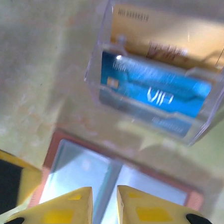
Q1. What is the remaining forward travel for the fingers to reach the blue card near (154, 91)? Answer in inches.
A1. ~3.3 inches

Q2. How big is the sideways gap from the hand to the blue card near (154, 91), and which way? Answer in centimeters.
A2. right 4.2 centimeters

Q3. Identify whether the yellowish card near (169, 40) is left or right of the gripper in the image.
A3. right

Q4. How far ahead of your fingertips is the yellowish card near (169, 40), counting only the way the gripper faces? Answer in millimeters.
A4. ~87 millimeters

